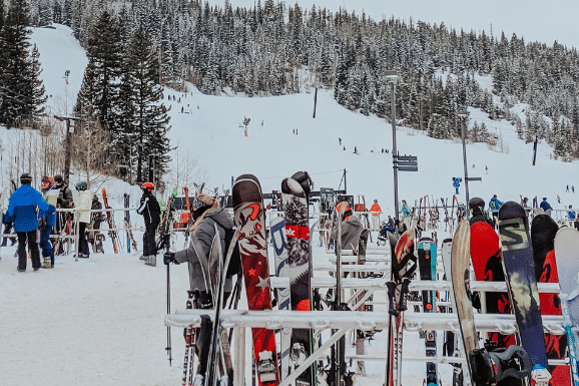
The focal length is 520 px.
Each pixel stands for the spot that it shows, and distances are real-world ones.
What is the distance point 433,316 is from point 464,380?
149 cm

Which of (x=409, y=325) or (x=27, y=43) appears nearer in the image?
(x=409, y=325)

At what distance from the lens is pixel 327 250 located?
1671 centimetres

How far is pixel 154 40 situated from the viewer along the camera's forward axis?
229ft

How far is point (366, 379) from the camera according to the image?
5302 millimetres

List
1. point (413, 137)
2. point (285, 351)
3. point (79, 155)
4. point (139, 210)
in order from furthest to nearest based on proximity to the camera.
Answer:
point (413, 137), point (79, 155), point (139, 210), point (285, 351)

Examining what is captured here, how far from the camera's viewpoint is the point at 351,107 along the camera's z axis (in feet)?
203

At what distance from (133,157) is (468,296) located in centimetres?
3100

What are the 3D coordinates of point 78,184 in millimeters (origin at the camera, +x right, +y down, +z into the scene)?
(-5350, -209, 13225)

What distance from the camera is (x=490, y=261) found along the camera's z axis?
3139 mm

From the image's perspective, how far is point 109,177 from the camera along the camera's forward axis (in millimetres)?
29516

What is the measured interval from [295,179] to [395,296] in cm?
113

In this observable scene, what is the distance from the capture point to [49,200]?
39.5ft

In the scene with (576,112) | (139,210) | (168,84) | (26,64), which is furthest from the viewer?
(576,112)

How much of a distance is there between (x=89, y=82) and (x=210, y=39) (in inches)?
1888

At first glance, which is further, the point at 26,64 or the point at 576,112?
the point at 576,112

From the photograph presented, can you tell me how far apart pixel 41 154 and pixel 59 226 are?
15.6 meters

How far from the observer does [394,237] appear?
264cm

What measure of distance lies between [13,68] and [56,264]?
3012 cm

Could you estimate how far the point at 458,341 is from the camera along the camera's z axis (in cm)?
342

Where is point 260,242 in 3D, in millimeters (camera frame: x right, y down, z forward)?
(-165, 283, 3031)

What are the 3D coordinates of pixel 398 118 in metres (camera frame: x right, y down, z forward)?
(14.17, -9.68, 67.70)
